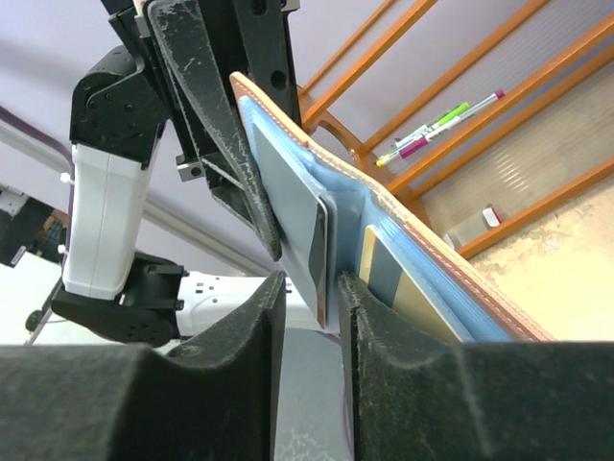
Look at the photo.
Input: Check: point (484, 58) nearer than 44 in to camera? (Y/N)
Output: Y
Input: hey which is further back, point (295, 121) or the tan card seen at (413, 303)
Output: point (295, 121)
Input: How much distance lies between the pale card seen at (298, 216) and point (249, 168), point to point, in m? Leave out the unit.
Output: 0.039
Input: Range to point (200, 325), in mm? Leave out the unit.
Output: 443
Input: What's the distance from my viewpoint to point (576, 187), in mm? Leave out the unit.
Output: 450
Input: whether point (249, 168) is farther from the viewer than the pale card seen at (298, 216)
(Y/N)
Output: Y
